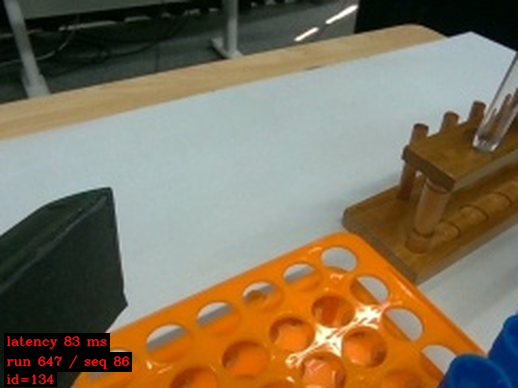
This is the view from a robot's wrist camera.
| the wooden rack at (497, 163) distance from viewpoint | 239 mm |
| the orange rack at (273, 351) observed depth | 188 mm |
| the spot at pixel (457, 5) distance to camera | 1268 mm |
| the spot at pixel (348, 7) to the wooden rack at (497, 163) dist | 2627 mm |
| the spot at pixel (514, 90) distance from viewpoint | 215 mm |
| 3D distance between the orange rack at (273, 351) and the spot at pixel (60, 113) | 354 mm |
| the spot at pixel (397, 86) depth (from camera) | 484 mm |
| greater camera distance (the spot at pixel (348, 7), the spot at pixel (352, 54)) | the spot at pixel (348, 7) |
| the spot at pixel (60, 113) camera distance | 451 mm |
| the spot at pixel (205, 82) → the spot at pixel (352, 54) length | 205 mm |
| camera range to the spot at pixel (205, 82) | 514 mm |
